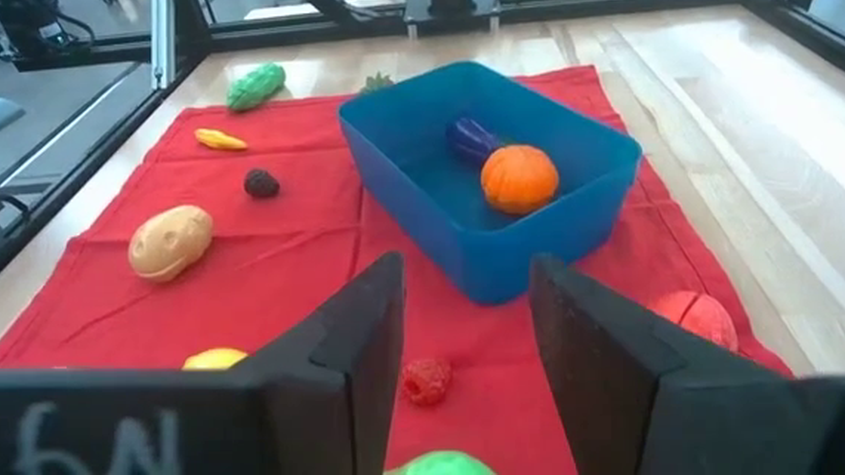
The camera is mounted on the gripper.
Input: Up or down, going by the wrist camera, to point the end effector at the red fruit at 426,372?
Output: down
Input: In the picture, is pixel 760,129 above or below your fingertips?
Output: above
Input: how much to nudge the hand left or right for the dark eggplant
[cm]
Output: right: 3.2 centimetres
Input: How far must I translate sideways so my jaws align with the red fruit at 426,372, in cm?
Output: left: 0.7 centimetres
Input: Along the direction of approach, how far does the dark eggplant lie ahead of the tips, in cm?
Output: 28.9 centimetres
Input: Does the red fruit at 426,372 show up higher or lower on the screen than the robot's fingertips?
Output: lower
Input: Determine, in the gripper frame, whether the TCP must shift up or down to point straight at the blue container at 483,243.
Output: down
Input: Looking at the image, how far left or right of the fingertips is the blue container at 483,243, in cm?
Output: right: 2.2 centimetres
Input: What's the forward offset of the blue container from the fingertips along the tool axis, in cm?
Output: 12.9 centimetres
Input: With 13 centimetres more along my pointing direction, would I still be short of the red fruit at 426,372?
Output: no
